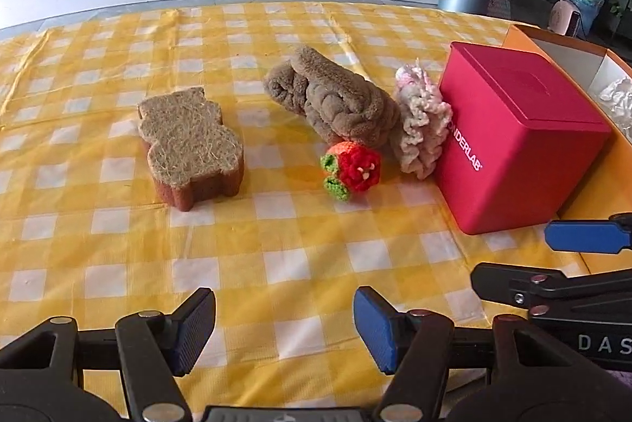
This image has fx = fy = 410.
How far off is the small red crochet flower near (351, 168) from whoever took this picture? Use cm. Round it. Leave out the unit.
31

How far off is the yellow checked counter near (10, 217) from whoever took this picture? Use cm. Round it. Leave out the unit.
29

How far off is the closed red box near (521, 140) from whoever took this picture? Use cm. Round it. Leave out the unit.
24

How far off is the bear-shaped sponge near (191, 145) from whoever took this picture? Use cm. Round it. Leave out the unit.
32

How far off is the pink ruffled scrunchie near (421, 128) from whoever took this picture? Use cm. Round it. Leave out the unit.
32

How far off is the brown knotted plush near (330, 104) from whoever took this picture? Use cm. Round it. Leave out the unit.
31

